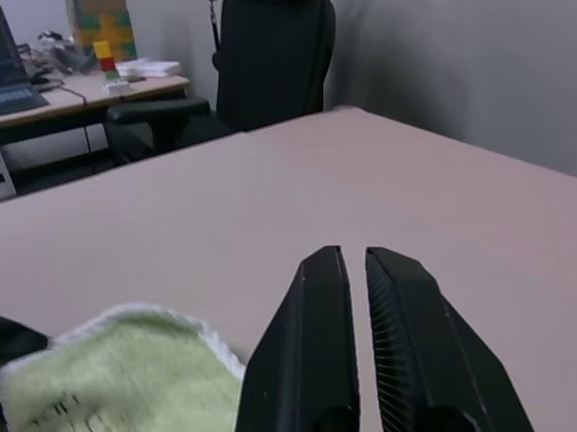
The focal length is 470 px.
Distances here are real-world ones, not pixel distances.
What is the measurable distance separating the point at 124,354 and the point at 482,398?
25.6 centimetres

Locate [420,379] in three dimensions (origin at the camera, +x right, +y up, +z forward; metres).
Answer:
(0.017, -0.022, 0.061)

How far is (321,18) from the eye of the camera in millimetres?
857

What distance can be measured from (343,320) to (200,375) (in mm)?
222

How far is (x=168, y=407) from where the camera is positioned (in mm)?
252

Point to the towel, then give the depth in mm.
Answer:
[130, 403], 254 mm

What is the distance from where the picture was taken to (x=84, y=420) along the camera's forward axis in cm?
24.5

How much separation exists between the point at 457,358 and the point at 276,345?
0.084 ft

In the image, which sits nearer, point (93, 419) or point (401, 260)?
point (401, 260)

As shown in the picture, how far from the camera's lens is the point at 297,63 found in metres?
0.89

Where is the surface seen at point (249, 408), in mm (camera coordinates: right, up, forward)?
(-5, -25, 62)

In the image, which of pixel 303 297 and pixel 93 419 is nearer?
pixel 303 297

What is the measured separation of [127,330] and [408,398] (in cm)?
26.1

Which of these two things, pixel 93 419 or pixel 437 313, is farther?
pixel 93 419

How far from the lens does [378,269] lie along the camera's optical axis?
0.283ft

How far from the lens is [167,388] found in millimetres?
262

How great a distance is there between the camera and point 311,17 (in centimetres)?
86.9

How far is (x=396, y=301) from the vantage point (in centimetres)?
7.4
